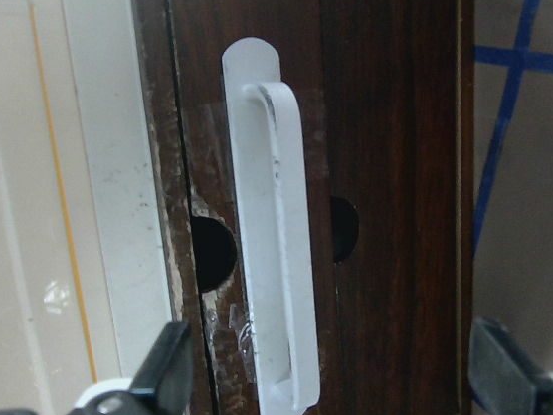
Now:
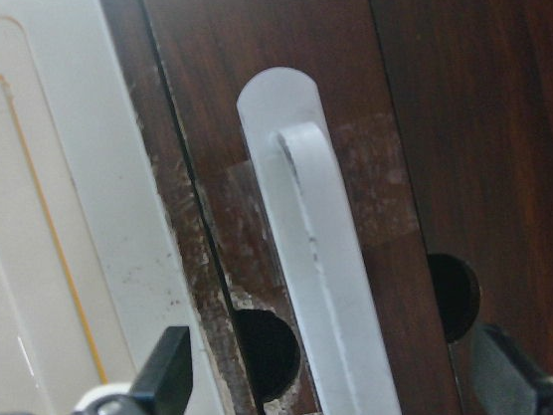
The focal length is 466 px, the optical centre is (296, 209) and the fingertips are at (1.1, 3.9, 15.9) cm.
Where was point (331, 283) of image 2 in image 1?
[284, 195]
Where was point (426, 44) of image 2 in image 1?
[350, 47]
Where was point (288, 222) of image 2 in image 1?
[246, 154]
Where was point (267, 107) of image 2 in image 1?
[244, 65]
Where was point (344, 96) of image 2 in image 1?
[295, 70]
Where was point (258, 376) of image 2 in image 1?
[202, 270]
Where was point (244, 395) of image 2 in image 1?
[191, 284]
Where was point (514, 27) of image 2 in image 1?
[404, 50]
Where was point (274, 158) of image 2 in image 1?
[244, 104]
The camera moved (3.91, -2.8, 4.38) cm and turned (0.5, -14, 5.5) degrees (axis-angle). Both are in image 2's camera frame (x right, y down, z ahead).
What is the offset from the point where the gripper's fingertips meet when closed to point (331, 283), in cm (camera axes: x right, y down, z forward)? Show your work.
Match in image 1: (284, 195)
Lens distortion: small
Without the rotation = (284, 195) rotated by (-0.5, 14, -5.5) degrees = (398, 194)
Disparity in y = 194 − 283 = -89 px
Pixels from centre = 194 − 209 = -15 px
Depth = (focal length × move down − pixels from centre × move ahead) ÷ disparity = (466 × (-2.8) − (-15) × 4.38) ÷ (-89) = (-1304.8 − (-65.7)) ÷ (-89) = -1239.1 ÷ (-89) = 13.9 cm
Right of the camera = (x − centre x) × depth ÷ focal length = (331 − 296) × 13.9 ÷ 466 = 1.0 cm
Down from the camera = (y − centre y) × depth ÷ focal length = (283 − 209) × 13.9 ÷ 466 = 2.2 cm
From the fingertips = (right, down, depth) − fingertips = (1.0, 2.2, 13.9) − (1.1, 3.9, 15.9) = (-0.1, -1.7, -2.0) cm
Between the fingers? no
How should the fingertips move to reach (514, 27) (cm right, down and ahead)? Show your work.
Match in image 1: (404, 50)
Lens distortion: small
Without the rotation = (404, 50) rotated by (-0.5, 14, -5.5) degrees = (515, 24)
Disparity in y = 24 − 27 = -3 px, too small to triangulate
Estimated depth ≈ 18.2 cm
Right of the camera = (x − centre x) × depth ÷ focal length = (514 − 296) × 18.2 ÷ 466 = 8.5 cm
Down from the camera = (y − centre y) × depth ÷ focal length = (27 − 209) × 18.2 ÷ 466 = -7.1 cm
From the fingertips = (right, down, depth) − fingertips = (8.5, -7.1, 18.2) − (1.1, 3.9, 15.9) = (7.4, -11.0, 2.3) cm
Between the fingers? no
